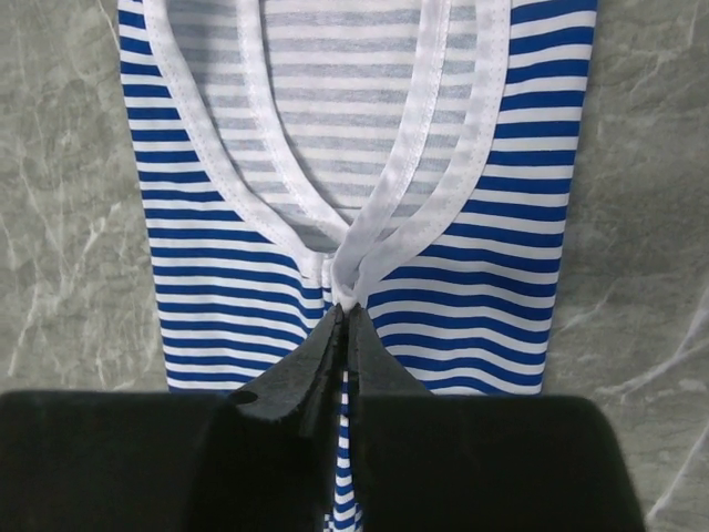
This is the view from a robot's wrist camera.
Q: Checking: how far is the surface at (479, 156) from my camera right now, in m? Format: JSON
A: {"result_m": 0.165}
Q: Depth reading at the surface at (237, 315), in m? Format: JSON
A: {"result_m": 0.216}
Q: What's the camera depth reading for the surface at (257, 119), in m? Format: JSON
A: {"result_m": 0.185}
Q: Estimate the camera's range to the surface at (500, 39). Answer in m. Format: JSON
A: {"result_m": 0.153}
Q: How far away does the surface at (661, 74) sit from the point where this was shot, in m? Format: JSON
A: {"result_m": 0.147}
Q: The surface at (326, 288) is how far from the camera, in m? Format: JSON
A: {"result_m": 0.189}
